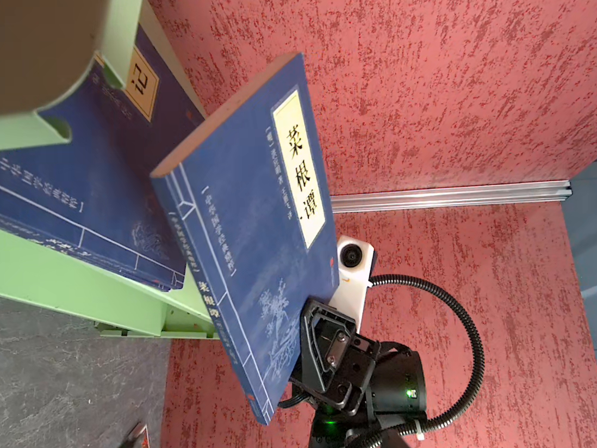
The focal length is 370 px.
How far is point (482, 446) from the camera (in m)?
0.76
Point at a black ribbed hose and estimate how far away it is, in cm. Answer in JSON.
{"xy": [369, 440], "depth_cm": 36.2}
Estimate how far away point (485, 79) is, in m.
0.56
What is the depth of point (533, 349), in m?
0.79
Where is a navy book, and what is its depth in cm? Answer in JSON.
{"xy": [242, 186], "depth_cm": 18.7}
